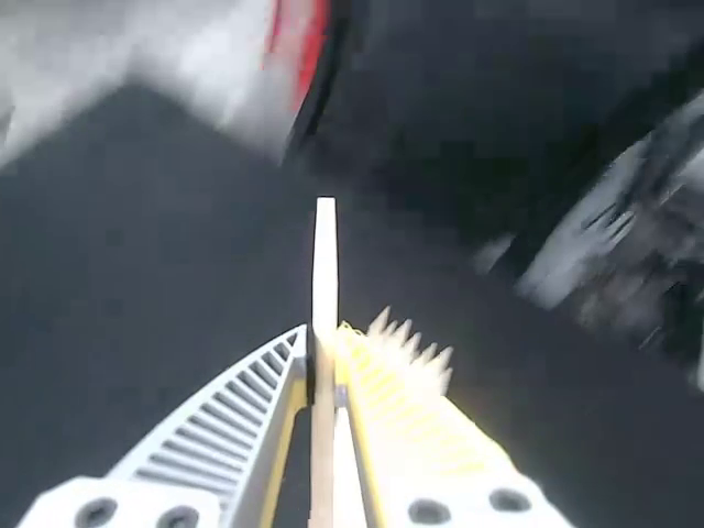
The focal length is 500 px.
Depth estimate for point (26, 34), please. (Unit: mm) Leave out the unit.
1413
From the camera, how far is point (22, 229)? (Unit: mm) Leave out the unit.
458
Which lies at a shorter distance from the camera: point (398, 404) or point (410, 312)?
point (398, 404)
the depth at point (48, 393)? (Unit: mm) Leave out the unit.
378
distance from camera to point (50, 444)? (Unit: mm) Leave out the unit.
357
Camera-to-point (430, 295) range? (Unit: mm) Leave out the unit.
483
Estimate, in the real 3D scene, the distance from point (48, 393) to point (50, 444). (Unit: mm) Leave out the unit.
40
